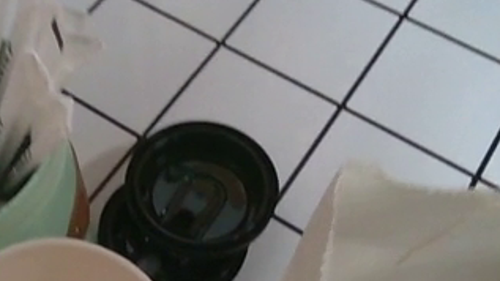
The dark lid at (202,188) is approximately 88 mm in width.
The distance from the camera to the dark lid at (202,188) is 383 mm.
